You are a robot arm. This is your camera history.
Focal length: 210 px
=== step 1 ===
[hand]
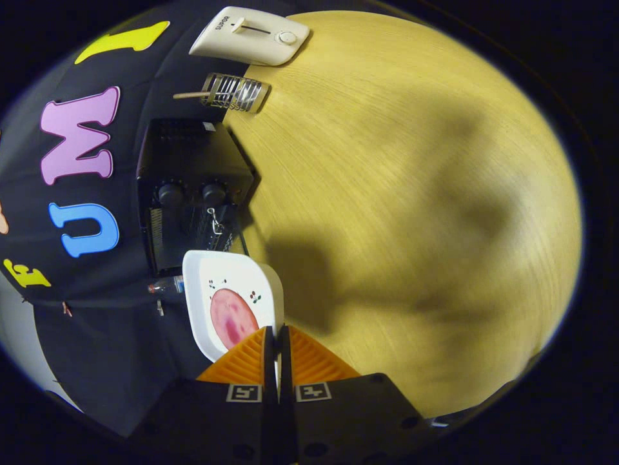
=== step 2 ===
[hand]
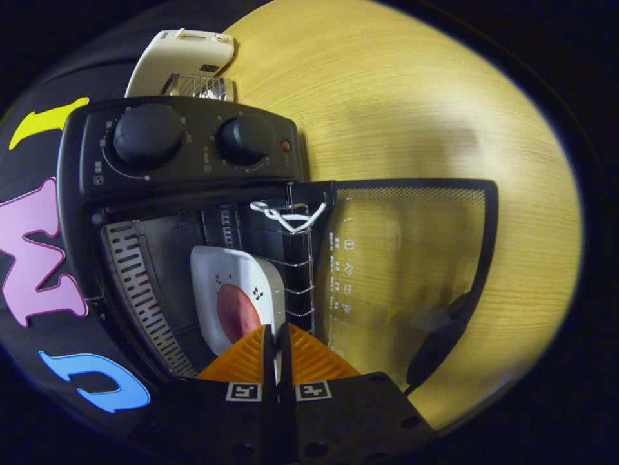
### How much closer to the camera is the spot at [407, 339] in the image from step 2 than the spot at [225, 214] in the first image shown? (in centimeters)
15.9 centimeters.

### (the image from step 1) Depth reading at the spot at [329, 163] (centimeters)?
23.0 centimeters.

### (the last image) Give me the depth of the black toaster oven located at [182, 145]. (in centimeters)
9.1 centimeters.

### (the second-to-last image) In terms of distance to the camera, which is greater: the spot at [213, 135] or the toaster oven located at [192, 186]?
The spot at [213, 135].

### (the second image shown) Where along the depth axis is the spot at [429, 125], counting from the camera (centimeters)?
12.3 centimeters.

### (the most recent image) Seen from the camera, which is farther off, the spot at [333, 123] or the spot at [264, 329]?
The spot at [333, 123].

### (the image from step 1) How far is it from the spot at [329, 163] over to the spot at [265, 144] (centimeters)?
13.3 centimeters.

